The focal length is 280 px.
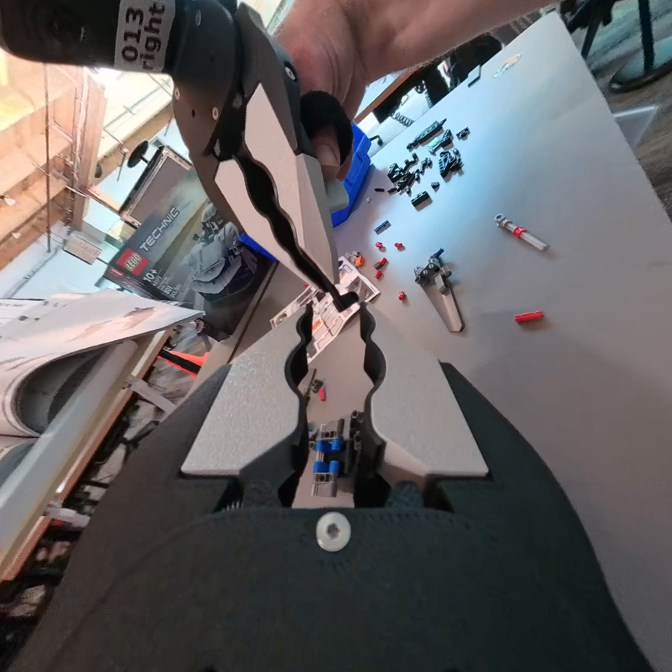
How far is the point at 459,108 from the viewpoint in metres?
0.446

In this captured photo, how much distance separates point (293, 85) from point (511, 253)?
7.74 inches

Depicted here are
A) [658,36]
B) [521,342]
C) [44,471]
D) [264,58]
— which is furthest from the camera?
[658,36]

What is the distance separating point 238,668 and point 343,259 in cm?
43.1

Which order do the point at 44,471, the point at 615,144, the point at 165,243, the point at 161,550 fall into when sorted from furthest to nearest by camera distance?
the point at 165,243 → the point at 44,471 → the point at 615,144 → the point at 161,550

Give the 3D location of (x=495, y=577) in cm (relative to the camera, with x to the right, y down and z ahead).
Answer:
(2.5, 3.7, 4.4)

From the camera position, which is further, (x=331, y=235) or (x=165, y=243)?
(x=165, y=243)

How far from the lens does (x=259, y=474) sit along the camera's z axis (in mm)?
65

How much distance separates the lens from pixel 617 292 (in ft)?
0.539

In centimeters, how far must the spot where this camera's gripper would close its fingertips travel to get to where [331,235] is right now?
3.8

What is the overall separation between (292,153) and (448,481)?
0.149m

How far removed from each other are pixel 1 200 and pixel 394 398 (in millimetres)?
7669

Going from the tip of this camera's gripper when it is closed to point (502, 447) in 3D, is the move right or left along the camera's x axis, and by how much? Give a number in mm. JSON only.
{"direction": "right", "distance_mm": 40}

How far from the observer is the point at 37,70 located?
3.797 meters

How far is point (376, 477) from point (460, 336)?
0.125 m

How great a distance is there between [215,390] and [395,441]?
0.053 m

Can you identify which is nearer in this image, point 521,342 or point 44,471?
point 521,342

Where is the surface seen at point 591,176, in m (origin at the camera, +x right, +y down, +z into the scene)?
(0.196, -0.122, 0.216)

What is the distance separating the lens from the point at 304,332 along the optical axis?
117 millimetres

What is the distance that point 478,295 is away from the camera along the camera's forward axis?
0.760ft

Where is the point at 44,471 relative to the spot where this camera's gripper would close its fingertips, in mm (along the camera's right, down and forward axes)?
(-248, 131, 88)

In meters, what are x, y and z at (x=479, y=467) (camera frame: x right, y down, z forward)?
(0.032, 0.030, 0.063)

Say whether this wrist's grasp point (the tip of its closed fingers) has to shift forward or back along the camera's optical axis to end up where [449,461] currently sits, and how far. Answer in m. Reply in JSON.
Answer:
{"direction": "back", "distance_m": 0.087}

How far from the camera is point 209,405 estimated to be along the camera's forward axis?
7.9 cm

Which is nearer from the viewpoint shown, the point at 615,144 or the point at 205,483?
the point at 205,483

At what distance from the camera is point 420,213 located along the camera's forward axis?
360 mm

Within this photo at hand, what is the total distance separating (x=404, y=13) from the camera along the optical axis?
0.596 ft
